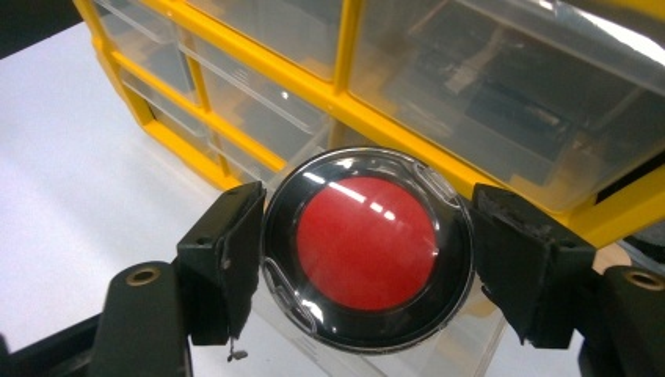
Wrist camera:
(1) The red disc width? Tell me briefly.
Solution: Probably around 0.033 meters.
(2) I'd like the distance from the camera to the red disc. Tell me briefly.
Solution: It's roughly 0.082 meters from the lens.
